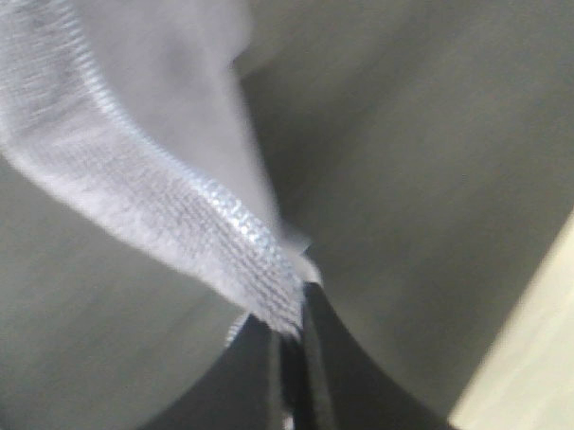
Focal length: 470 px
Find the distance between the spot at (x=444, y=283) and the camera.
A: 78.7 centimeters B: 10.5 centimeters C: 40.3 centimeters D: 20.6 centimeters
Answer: C
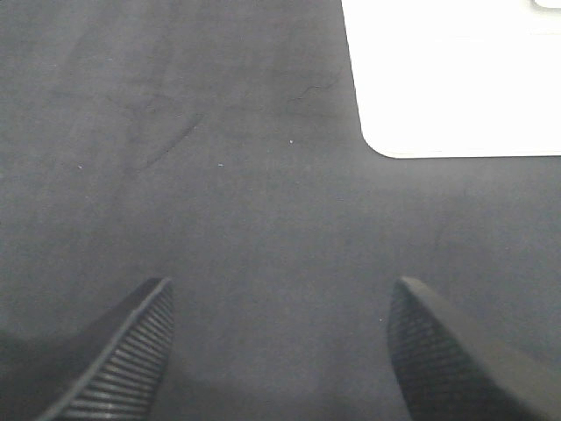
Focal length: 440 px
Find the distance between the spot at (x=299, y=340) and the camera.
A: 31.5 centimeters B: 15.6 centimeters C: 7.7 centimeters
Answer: A
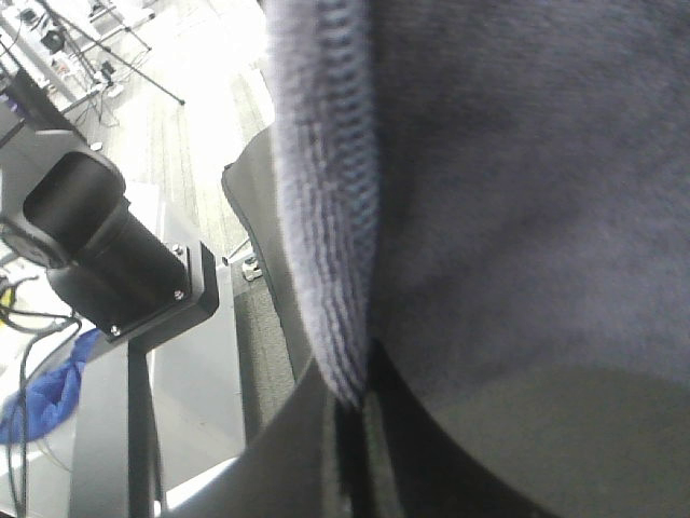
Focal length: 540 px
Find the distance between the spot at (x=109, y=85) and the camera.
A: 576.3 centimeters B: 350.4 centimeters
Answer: B
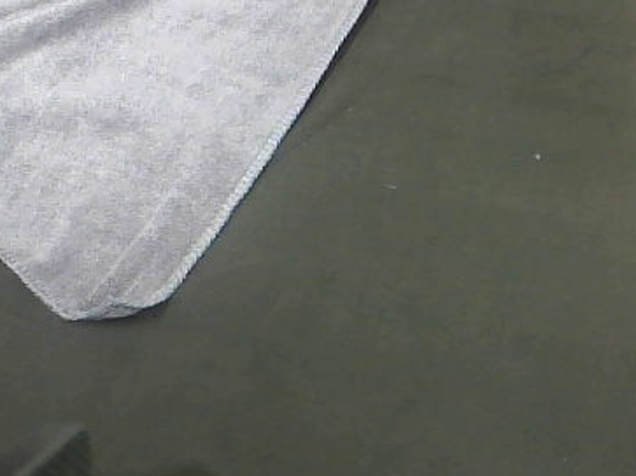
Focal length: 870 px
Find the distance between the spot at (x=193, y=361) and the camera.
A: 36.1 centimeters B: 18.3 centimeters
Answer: A
